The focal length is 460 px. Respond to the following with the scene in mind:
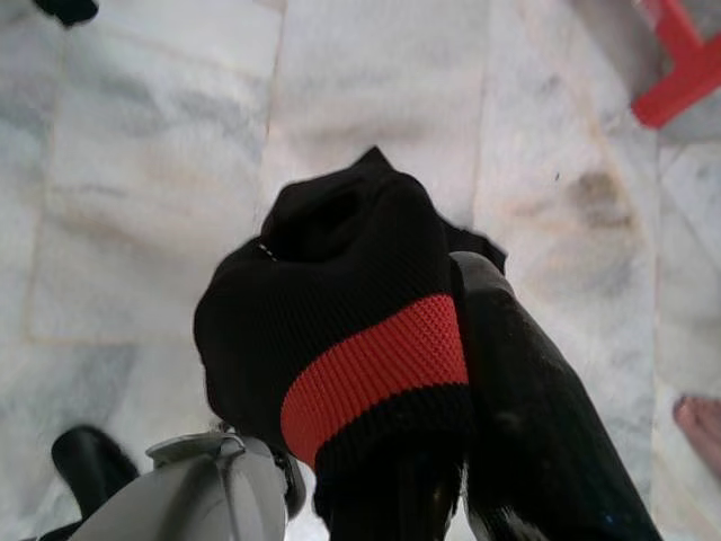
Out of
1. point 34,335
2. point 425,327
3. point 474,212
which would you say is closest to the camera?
point 425,327

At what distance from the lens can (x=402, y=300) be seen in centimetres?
6.2

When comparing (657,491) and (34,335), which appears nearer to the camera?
(34,335)

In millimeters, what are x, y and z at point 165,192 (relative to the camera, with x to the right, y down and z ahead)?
(-263, -91, 598)

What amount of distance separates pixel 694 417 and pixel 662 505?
14.5 cm

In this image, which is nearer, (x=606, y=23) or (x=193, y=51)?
(x=193, y=51)

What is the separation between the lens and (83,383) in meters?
0.558

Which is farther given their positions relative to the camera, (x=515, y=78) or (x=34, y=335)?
(x=515, y=78)

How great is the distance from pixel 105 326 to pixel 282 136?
1.117 ft

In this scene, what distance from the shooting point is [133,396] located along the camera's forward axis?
567 millimetres

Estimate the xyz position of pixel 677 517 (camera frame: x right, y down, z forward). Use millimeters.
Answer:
(487, 400, 702)

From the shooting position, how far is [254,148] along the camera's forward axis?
2.055 feet

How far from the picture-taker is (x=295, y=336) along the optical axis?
6.6cm

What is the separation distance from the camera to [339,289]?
6.7 centimetres

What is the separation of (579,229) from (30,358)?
78.5 cm

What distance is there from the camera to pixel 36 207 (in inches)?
22.29

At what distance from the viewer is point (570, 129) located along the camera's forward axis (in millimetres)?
729

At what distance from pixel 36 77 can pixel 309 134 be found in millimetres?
353

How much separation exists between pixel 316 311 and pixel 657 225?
838mm

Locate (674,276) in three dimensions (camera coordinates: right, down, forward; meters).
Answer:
(0.510, 0.026, 0.741)

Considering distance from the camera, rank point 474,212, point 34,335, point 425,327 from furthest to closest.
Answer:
point 474,212 > point 34,335 > point 425,327

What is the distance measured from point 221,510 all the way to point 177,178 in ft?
1.555

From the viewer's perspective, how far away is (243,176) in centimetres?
62.0
